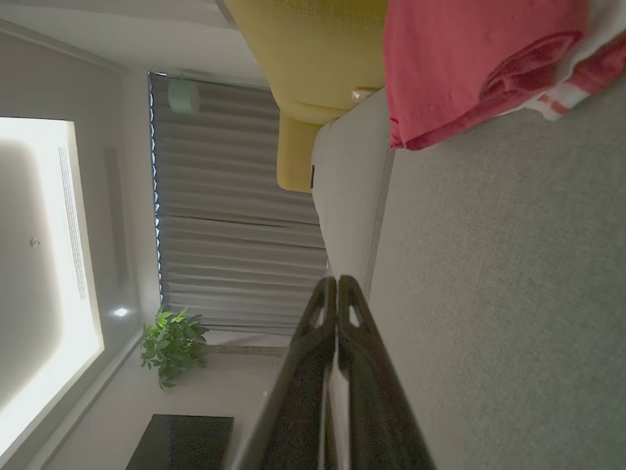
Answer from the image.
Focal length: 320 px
In this image, the depth of the green plant @ 171,344 is roughly 3.37 m.
In this image, the depth of the spot at 165,26 is roughly 1.79 m.
Between the spot at 151,421 and the spot at 218,183, the nearer to the camera turns out to be the spot at 151,421.
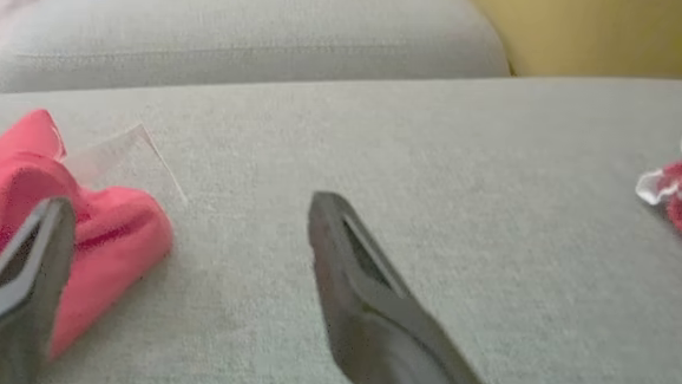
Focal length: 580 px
In this image, the depth of the spot at 115,135 is roughly 0.31 m.
In this image, the depth of the spot at 118,85 is roughly 0.56 m.
Between the spot at 494,151 and the spot at 650,28, the nearer to the camera turns out to be the spot at 494,151.
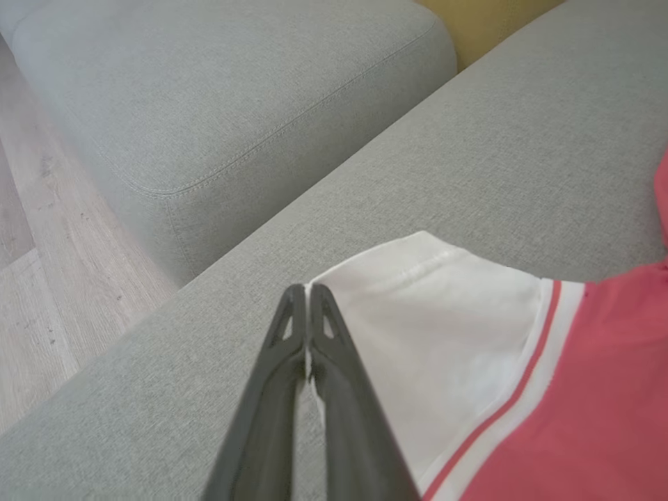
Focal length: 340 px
In this image, the depth of the sofa @ 488,138 is roughly 0.29 m.
In this image, the depth of the spot at 81,69 is roughly 0.55 m.
Between the spot at 540,33 and the spot at 495,440, the nearer to the camera turns out to be the spot at 495,440.
